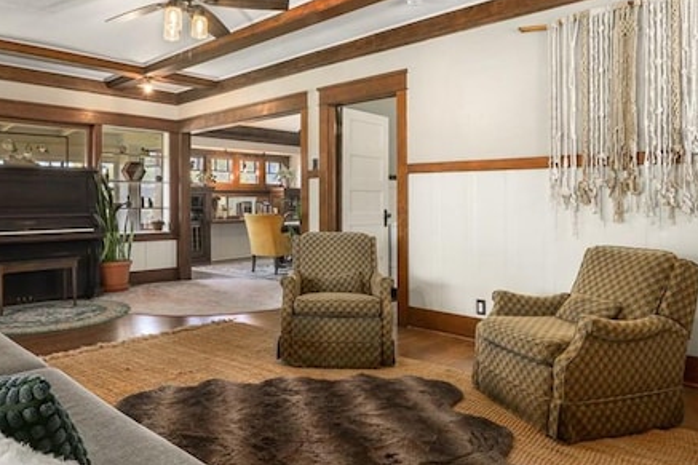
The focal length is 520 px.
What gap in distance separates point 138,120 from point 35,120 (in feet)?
4.23

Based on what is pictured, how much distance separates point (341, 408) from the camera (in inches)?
108

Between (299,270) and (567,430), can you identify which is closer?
(567,430)

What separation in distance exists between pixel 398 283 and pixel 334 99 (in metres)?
1.95

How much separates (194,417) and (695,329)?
299 centimetres

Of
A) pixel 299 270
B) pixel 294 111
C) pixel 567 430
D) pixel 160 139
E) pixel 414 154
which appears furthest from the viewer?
pixel 160 139

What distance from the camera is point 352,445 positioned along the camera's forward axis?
92.6 inches

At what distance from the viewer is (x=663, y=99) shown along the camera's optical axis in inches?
132

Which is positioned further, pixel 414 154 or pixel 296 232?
pixel 296 232

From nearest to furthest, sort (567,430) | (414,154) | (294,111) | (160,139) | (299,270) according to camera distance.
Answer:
(567,430) → (299,270) → (414,154) → (294,111) → (160,139)

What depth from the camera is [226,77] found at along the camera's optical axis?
251 inches

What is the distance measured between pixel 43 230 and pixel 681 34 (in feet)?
19.3

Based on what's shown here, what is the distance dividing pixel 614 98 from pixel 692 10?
0.62 meters

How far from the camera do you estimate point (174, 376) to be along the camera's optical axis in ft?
10.5

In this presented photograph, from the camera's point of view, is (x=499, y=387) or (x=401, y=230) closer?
(x=499, y=387)

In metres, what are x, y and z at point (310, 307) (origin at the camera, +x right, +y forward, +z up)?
(-0.27, 3.47, -0.49)

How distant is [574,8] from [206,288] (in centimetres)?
503

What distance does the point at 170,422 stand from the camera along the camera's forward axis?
8.19 feet

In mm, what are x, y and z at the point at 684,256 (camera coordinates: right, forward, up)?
(2041, 3398, -136)

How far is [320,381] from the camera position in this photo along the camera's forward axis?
317cm

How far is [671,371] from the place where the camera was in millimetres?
2745

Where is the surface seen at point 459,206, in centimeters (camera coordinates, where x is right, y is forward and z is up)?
(89, 435, 22)

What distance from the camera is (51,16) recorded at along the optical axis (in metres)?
4.10
